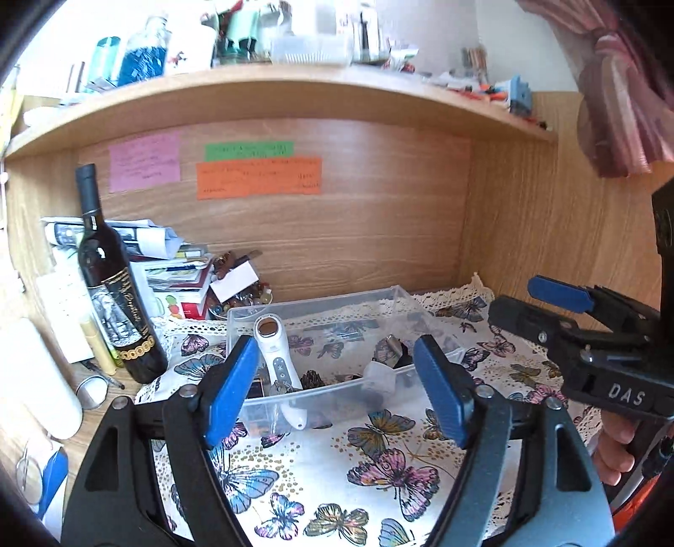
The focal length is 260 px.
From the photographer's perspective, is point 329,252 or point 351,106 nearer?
point 351,106

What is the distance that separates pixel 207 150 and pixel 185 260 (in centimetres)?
17.7

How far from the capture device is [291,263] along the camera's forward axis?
459 mm

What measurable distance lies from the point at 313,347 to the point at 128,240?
30.0 cm

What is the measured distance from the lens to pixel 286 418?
219 millimetres

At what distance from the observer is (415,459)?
0.203 meters

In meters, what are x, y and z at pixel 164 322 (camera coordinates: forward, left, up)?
(0.304, 0.244, -0.071)

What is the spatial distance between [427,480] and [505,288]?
1.196 feet

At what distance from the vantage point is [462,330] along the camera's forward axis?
0.394m

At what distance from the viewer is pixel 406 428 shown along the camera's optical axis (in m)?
0.243

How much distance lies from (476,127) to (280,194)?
327 mm

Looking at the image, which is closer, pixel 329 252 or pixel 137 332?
pixel 137 332

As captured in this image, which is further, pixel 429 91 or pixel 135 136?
pixel 135 136

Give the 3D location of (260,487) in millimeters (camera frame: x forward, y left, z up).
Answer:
(170, 71, -201)

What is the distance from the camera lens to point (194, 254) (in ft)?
1.154

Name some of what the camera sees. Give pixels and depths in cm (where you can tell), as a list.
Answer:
- butterfly-print cloth (337, 472): 19.4 cm
- dark wine bottle (113, 290)
- small white block (378, 377): 22.7 cm
- clear plastic bin (320, 306)

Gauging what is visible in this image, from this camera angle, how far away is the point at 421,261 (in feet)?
1.749

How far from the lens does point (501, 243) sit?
41.1 centimetres
